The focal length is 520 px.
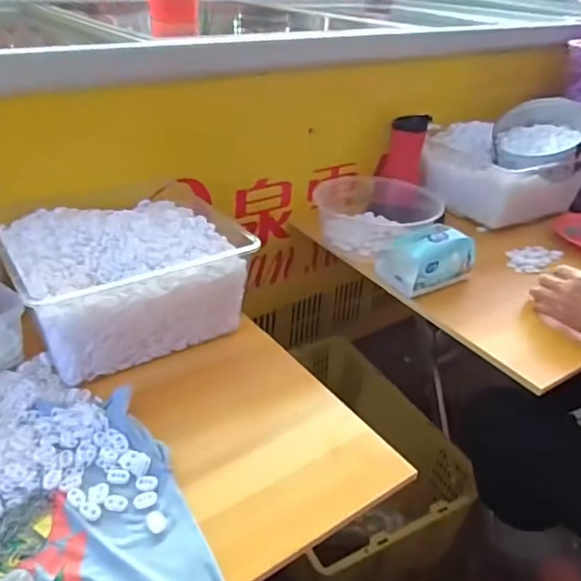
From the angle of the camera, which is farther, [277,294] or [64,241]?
[277,294]

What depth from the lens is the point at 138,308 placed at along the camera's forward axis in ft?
2.087

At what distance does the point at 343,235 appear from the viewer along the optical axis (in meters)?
1.016

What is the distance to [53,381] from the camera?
0.644 metres

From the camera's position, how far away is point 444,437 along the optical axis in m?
1.035

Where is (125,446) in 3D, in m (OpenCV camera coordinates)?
(-0.178, 0.168, 0.553)

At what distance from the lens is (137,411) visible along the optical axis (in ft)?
2.011

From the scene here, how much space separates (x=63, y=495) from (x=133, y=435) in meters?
0.087

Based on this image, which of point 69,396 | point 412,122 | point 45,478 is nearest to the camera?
point 45,478

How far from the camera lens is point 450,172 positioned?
115.3 cm

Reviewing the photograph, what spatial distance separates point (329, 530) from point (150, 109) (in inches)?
46.55

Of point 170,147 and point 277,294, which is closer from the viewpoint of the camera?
point 277,294

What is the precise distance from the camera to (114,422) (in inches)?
22.66

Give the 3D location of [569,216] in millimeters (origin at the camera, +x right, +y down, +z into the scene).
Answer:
(623, -165, 1172)

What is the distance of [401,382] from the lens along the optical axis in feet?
3.842

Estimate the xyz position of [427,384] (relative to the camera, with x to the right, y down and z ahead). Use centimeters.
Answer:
(29.2, 20.0, 110.5)

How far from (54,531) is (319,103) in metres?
1.393

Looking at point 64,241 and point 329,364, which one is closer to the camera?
point 64,241

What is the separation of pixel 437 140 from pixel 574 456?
0.752 meters

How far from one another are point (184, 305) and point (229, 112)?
0.972m

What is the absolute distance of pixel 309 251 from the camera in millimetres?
1193

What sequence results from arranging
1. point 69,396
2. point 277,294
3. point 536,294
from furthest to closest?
point 277,294 > point 536,294 > point 69,396

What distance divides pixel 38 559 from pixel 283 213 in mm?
782
